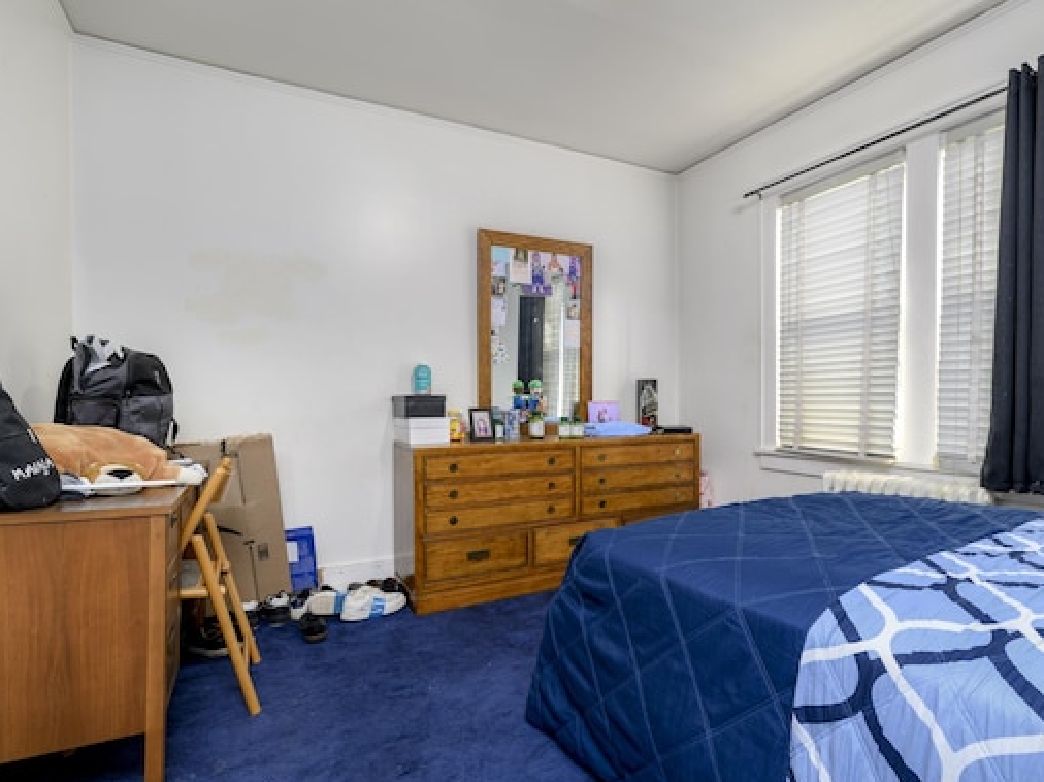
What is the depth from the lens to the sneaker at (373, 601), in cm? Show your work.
Opposite edges: (340, 611), (406, 596)
Actual size across the line of sight ≈ 31.5 cm
Size in pixels = √((406 - 340)² + (611 - 596)²) = 68 px
Focal length ≈ 600 px
Depth = focal length × actual size / size in pixels = 600 × 31.5 / 68 = 277.9 cm
